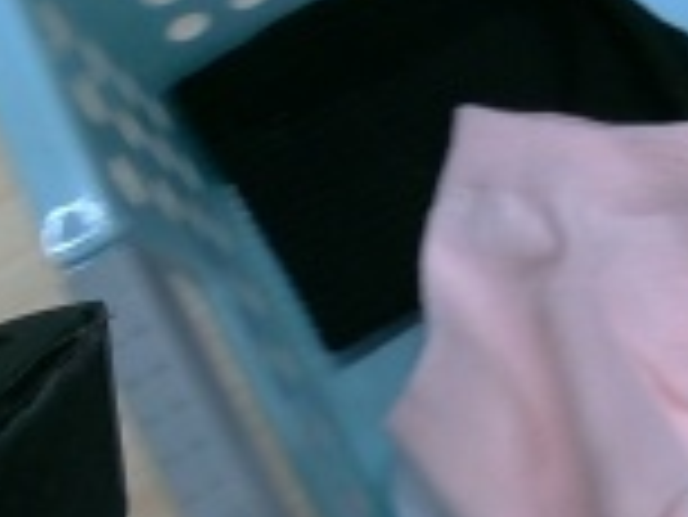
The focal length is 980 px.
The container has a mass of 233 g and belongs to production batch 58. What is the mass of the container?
233 g
What depth does the camera see the blue basket @ column 209, row 429 at in centimetres? Answer in a sentence.
That's 13.7 centimetres.
Tell me the distance from the camera to the point @ column 411, row 92. (Unit: centimetres) Answer in a sentence.
The camera is 22.2 centimetres from the point @ column 411, row 92.
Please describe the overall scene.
The blurry close-up looks into a blue basket with a perforated side. A black piece of fabric lies inside it, with a pink piece of fabric in front. A dark gripper part appears at the lower left, and a light tan surface is visible beyond the basket.
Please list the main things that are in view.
A blue basket with holes, a black piece of fabric, a pink piece of fabric and part of a black gripper are in view.
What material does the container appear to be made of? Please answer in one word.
Plastic
farther from camera: pixel column 213, row 424 than pixel column 258, row 105? True or false?
False
